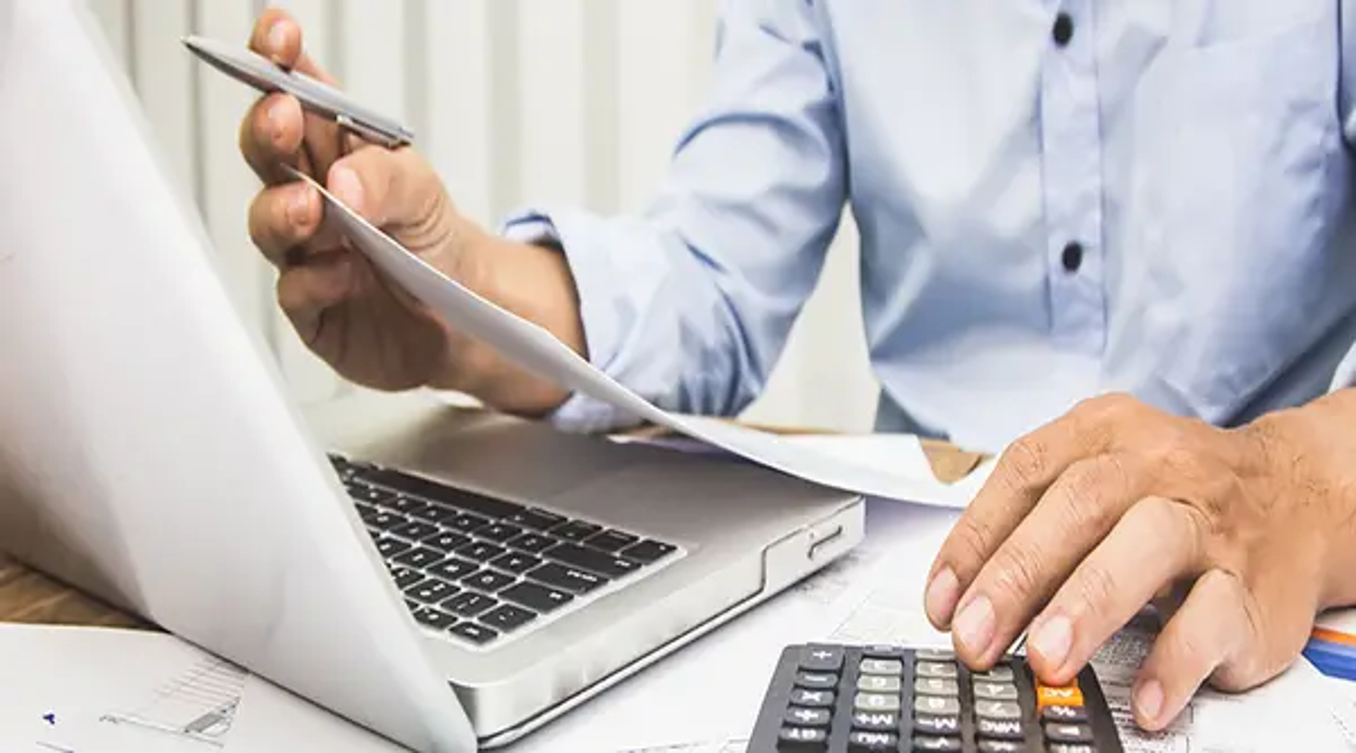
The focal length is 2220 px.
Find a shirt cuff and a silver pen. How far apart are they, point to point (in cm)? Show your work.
Shirt cuff: at (590, 306), depth ≈ 111.2 cm
Silver pen: at (301, 91), depth ≈ 89.6 cm
Difference in the image plane ≈ 13.5 cm
Depth difference = 111.2 − 89.6 = 21.6 cm
Total distance = √(difference in the image plane² + depth difference²) = √(13.5² + 21.6²) = 25.5 cm
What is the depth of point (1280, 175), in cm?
109.7
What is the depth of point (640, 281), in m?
1.130
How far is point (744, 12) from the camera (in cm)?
127.2
